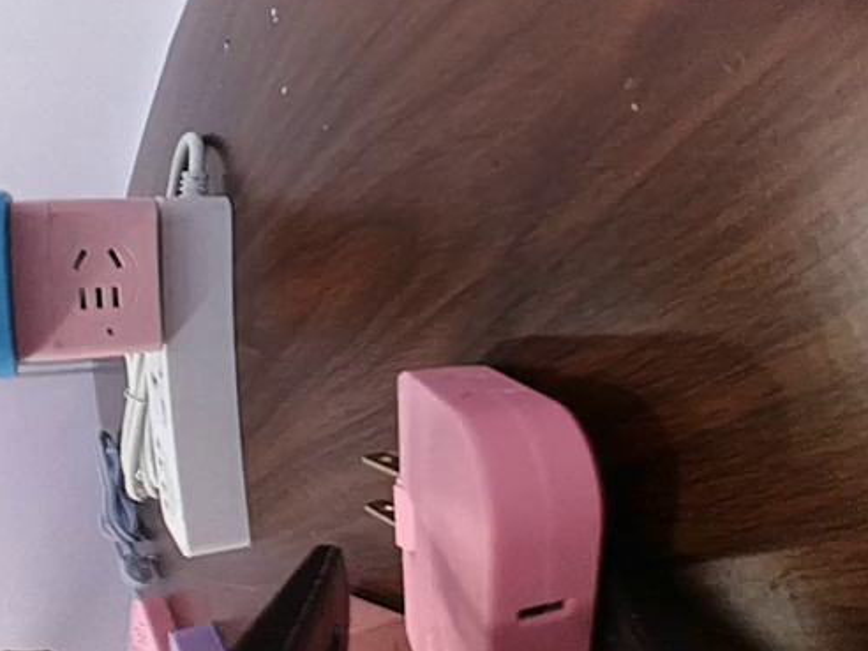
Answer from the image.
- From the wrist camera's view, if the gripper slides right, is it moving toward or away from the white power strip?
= away from
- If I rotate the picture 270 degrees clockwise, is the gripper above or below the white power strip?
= above
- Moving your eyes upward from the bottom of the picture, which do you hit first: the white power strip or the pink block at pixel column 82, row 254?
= the white power strip
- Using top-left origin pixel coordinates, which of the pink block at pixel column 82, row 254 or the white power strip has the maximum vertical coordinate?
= the white power strip
